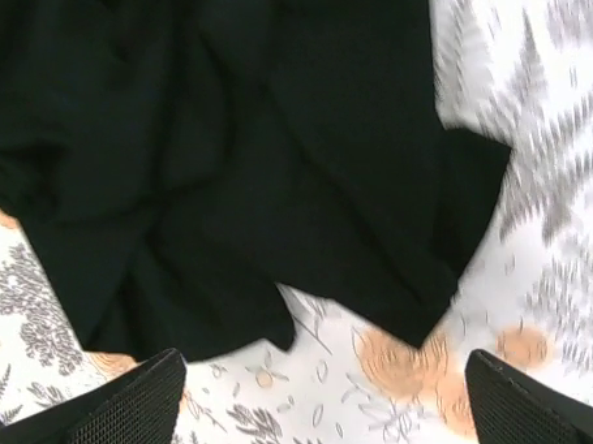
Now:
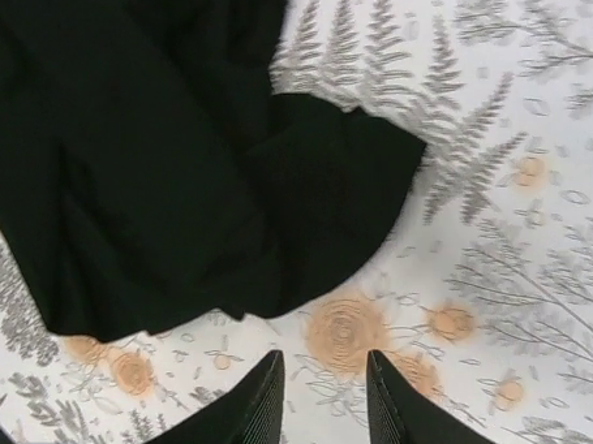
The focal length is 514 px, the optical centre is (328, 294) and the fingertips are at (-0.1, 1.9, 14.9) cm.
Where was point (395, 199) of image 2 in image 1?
[484, 215]
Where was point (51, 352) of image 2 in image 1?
[74, 361]
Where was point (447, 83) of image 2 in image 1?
[530, 86]
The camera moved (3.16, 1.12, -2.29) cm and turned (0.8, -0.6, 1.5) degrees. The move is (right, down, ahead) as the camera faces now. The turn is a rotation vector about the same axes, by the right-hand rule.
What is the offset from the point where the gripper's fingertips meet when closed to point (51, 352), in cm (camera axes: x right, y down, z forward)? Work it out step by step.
In image 1: (74, 361)
Lens distortion: small
Corrected for the turn = (74, 361) rotated by (-0.8, 0.6, -1.5) degrees = (82, 374)
Shift in x = 82 − 51 = 31 px
Pixels from centre = 82 − 328 = -246 px
Depth = (focal length × move right − pixels from centre × move ahead) / shift = (514 × 3.16 − (-246) × (-2.29)) / 31 = (1624.24 − 563.34) / 31 = 1060.9 / 31 = 34.2 cm
Right of the camera ≈ -18.7 cm
Down from the camera ≈ 3.9 cm
Offset = (right, down, depth) − fingertips = (-18.7, 3.9, 34.2) − (-0.1, 1.9, 14.9) = (-18.6, 2.0, 19.3) cm
Between the fingers? no
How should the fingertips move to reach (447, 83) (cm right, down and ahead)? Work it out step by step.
In image 1: (530, 86)
Lens distortion: small
Corrected for the turn = (530, 86) rotated by (-0.8, 0.6, -1.5) degrees = (530, 88)
Shift in x = 530 − 447 = 83 px
Pixels from centre = 530 − 328 = 202 px
Depth = (focal length × move right − pixels from centre × move ahead) / shift = (514 × 3.16 − 202 × (-2.29)) / 83 = (1624.24 − (-462.58)) / 83 = 2086.82 / 83 = 25.1 cm
Right of the camera = (x − centre x) × depth / focal length = (447 − 328) × 25.1 / 514 = 5.8 cm
Down from the camera = (y − centre y) × depth / focal length = (83 − 294) × 25.1 / 514 = -10.3 cm
Offset = (right, down, depth) − fingertips = (5.8, -10.3, 25.1) − (-0.1, 1.9, 14.9) = (5.9, -12.2, 10.2) cm
Between the fingers? no
